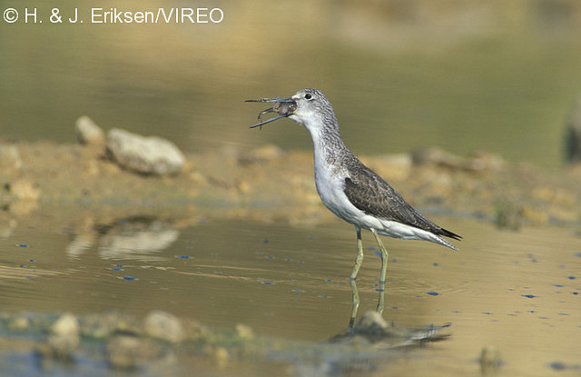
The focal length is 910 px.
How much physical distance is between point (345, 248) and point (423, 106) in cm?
1438

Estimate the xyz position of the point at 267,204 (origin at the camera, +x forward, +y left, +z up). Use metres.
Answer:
(13.58, 0.34, -0.24)

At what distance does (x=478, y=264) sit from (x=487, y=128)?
13.0m

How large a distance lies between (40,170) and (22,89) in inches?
301

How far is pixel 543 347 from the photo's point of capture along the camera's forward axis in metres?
7.18

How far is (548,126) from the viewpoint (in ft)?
81.0

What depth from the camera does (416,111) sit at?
23859 mm

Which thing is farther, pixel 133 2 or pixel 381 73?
pixel 133 2

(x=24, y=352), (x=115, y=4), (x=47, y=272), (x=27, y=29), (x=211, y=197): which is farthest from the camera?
(x=115, y=4)

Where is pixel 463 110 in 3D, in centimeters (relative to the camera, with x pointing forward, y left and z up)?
(2527, -479, 216)

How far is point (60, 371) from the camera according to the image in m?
5.48

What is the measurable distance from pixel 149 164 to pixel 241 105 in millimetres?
8394

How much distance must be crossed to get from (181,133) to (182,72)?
9.05 m

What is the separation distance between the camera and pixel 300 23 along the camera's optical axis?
1686 inches

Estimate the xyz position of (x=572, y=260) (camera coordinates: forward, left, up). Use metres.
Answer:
(11.32, -3.50, -0.89)

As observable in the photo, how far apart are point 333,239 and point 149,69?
15445 millimetres

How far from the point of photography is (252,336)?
6.55m

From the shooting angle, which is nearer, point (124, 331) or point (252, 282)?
point (124, 331)

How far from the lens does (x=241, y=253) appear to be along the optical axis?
32.6 feet

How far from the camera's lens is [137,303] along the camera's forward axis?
287 inches

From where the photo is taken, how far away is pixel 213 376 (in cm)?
566

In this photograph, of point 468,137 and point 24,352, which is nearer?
point 24,352

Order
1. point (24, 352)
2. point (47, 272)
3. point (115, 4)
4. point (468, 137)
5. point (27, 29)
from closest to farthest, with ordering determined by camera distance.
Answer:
point (24, 352) < point (47, 272) < point (468, 137) < point (27, 29) < point (115, 4)
